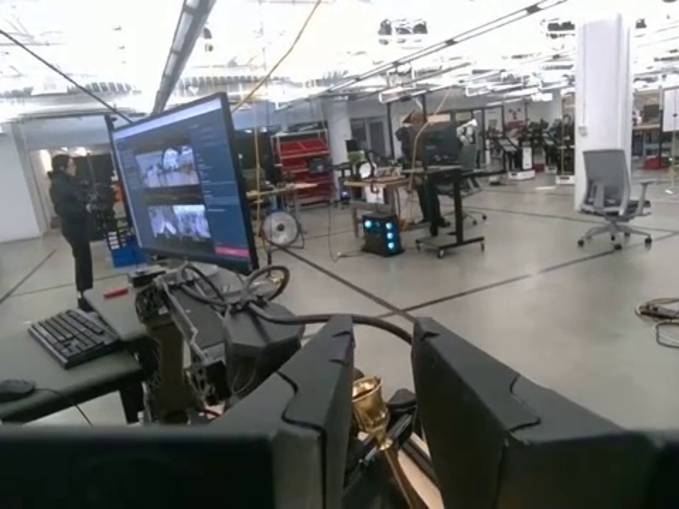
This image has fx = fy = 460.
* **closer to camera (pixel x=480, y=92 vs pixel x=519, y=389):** pixel x=519, y=389
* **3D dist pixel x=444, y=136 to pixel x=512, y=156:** 5 feet
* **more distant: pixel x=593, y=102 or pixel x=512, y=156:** pixel x=512, y=156
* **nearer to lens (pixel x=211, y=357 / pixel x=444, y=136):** pixel x=211, y=357
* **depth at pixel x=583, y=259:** 14 feet
